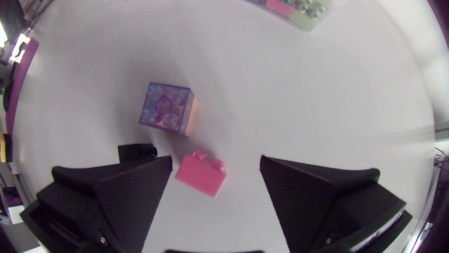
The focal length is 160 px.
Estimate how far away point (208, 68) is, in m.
0.147
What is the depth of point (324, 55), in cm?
14.9
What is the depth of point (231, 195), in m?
0.129
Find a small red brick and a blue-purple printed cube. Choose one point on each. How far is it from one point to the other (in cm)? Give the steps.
Small red brick: pixel (201, 174), depth ≈ 10.3 cm
Blue-purple printed cube: pixel (167, 106), depth ≈ 10.3 cm
Difference across the image ≈ 5.1 cm
Depth difference = 10.3 - 10.3 = 0.0 cm
Distance = √(difference across the image² + depth difference²) = √(5.1² + 0.0²) = 5.1 cm
